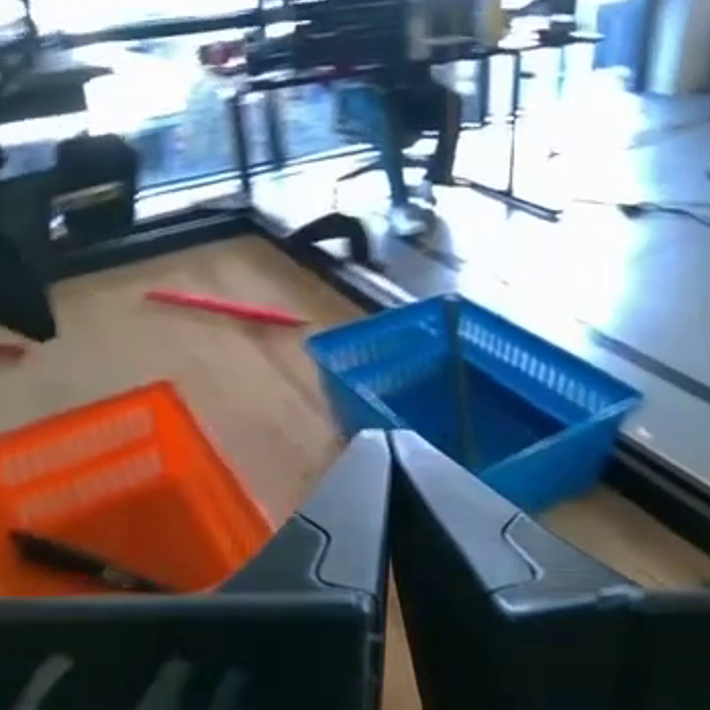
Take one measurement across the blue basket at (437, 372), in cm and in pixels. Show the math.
True span: about 16.8 cm
Edge pixels: (322, 333), (609, 451)
Apparent span = sqrt((609 - 322)^2 + (451 - 333)^2) = 310 px
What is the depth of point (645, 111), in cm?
459.9
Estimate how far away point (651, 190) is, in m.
3.25
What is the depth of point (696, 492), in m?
0.32
